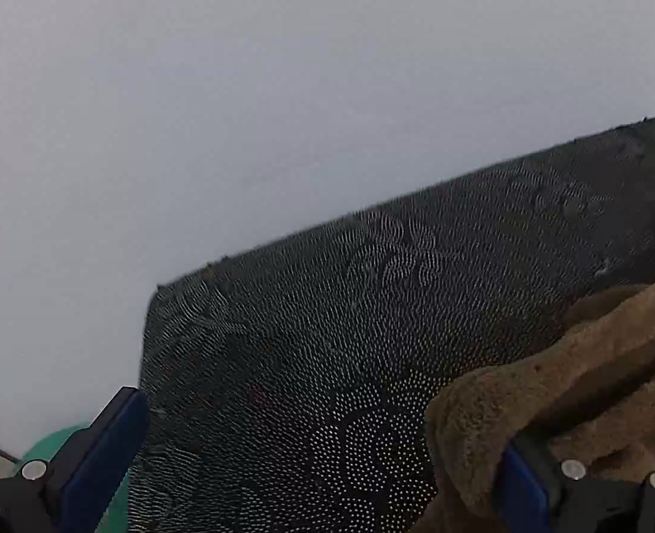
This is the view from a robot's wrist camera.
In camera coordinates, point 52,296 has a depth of 30.0 cm.
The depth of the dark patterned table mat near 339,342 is 21.9 cm.
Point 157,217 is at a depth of 27.9 cm.
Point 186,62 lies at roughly 20.6 cm from the camera.
